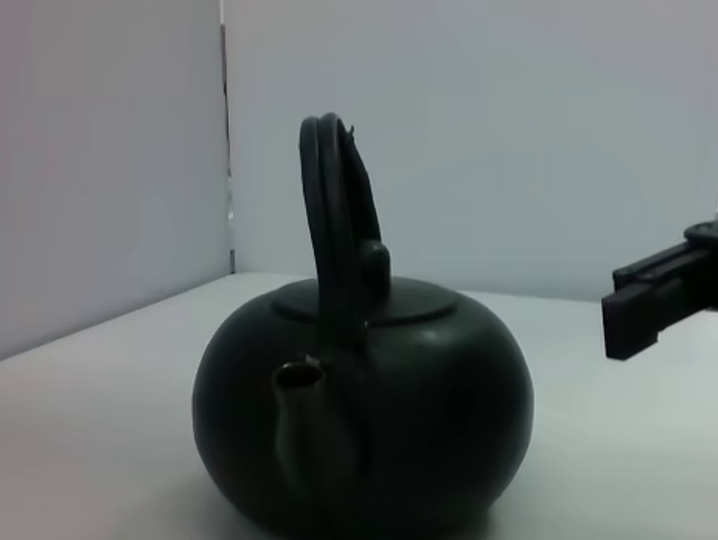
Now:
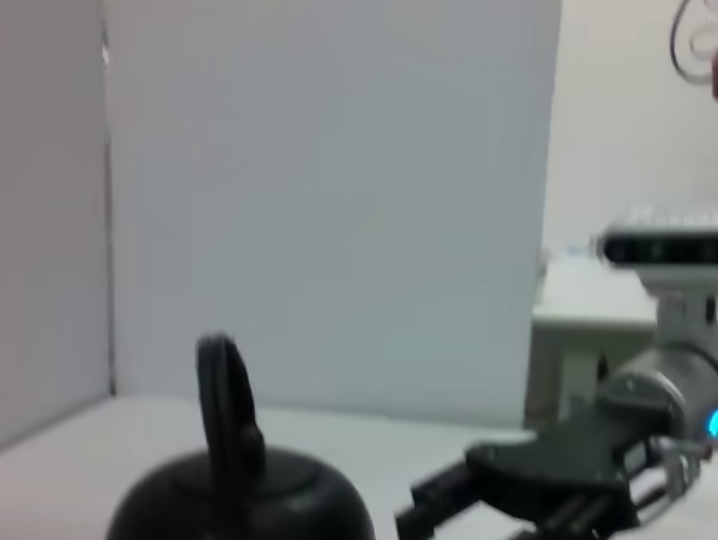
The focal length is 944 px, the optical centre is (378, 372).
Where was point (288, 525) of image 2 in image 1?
[420, 359]
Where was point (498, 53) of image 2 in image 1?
out of view
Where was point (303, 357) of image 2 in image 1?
[441, 226]
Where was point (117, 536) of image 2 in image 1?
[205, 377]
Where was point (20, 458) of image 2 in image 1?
[127, 331]
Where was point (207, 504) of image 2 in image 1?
[314, 332]
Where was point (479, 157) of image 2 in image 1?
out of view
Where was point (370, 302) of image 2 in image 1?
[520, 156]
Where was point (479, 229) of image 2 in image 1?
[657, 55]
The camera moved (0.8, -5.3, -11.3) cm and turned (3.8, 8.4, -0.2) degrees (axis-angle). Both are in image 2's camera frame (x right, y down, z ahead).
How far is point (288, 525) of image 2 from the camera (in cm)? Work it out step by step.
In image 1: (420, 359)
Lens distortion: small
Corrected for the turn = (420, 359) rotated by (-3.8, -8.4, 0.2) degrees = (281, 422)
Parallax in y = 422 - 525 = -103 px
Pixels from centre = 422 - 372 = 50 px
Depth = (focal length * move down - pixels from centre * move ahead) / parallax = (944 * (-5.3) - 50 * (-11.3)) / (-103) = (-5003.2 - (-565)) / (-103) = -4438.2 / (-103) = 43.1 cm
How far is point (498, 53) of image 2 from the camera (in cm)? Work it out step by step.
In image 1: out of view, so can't triangulate
Depth by eye ≈ 78.0 cm
